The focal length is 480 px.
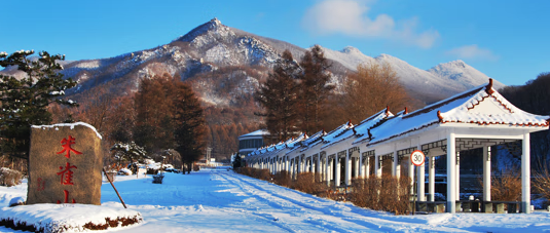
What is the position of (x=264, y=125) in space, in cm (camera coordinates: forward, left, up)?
(5963, 127, -114)

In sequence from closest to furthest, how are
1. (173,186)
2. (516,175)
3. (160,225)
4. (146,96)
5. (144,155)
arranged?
(160,225), (516,175), (173,186), (144,155), (146,96)

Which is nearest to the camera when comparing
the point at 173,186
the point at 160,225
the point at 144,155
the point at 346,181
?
the point at 160,225

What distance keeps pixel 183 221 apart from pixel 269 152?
4311 cm

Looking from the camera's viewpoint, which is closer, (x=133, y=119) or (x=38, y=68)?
(x=38, y=68)

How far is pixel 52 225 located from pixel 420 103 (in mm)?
58276

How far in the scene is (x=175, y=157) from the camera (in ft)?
232

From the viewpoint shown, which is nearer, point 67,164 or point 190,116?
point 67,164

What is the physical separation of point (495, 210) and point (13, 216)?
44.6 feet

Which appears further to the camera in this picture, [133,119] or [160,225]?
[133,119]

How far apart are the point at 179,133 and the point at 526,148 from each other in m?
59.4

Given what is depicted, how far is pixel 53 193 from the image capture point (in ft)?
40.5

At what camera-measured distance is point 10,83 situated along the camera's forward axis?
2606 cm

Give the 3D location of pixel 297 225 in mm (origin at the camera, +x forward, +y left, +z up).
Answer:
(11564, -542, -2612)

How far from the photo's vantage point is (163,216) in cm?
1392

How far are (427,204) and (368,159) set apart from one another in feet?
33.7

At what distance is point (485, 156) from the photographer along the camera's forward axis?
17037 millimetres

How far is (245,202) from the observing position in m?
19.5

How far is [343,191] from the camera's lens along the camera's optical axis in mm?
24424

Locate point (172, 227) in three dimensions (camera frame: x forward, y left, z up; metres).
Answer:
(11.13, 2.37, -2.56)

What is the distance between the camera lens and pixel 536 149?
68.7 meters

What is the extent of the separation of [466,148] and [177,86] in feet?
209

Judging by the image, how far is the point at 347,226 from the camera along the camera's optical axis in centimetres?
1127
